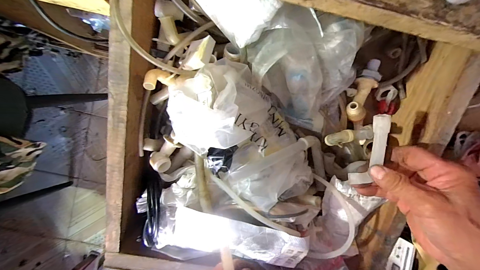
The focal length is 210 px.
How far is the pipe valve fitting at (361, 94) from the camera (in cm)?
28.7
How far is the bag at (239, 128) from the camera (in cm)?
26.1
